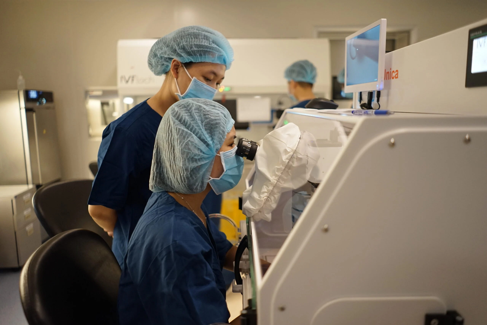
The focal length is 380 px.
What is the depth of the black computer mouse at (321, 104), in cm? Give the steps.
Edges: (305, 105), (338, 105)
Real span ~ 10.8 cm
Span in the image = 338 - 305 = 33 px
Distance = focal length * real span / span in the image = 380 * 10.8 / 33 = 124.4 cm
